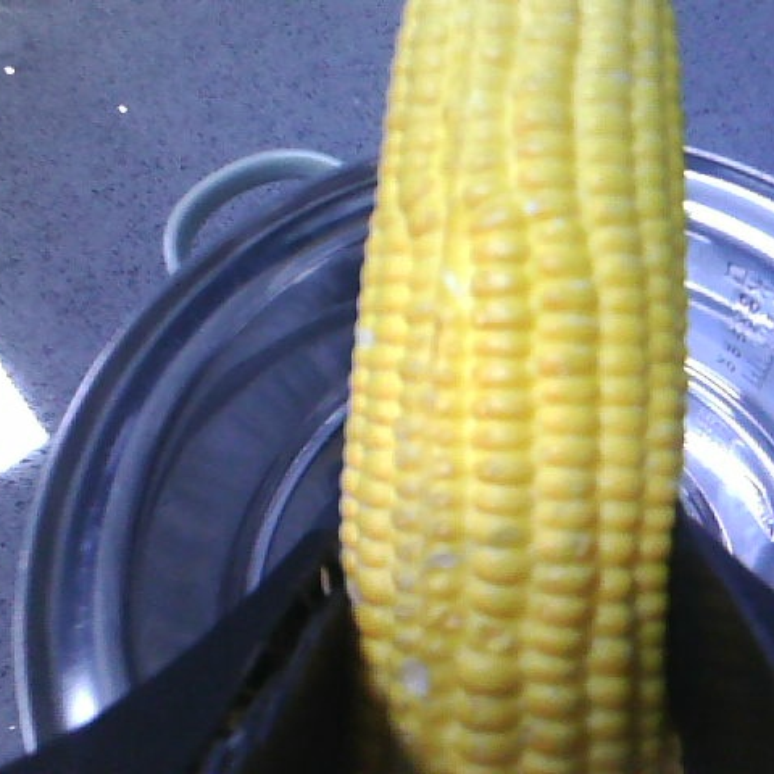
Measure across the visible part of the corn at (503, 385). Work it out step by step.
Actual size ≈ 4.5 cm
Opposite edges: (352, 384), (685, 388)
Apparent size = √((685 − 352)² + (388 − 384)²) = 333 px
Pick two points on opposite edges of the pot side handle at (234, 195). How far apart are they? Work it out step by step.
Actual size ≈ 5.6 cm
Opposite edges: (163, 241), (306, 150)
Apparent size = √((306 − 163)² + (241 − 150)²) = 169 px
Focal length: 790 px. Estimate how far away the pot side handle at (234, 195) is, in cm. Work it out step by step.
Distance = focal length × actual size / apparent size = 790 × 5.6 / 169 = 26.2 cm
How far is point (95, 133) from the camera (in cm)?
45.9
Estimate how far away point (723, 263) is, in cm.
24.5
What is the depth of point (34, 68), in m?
0.492
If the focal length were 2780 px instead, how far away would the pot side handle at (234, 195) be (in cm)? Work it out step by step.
Distance = focal length × actual size / apparent size = 2780 × 5.6 / 169 = 92.1 cm
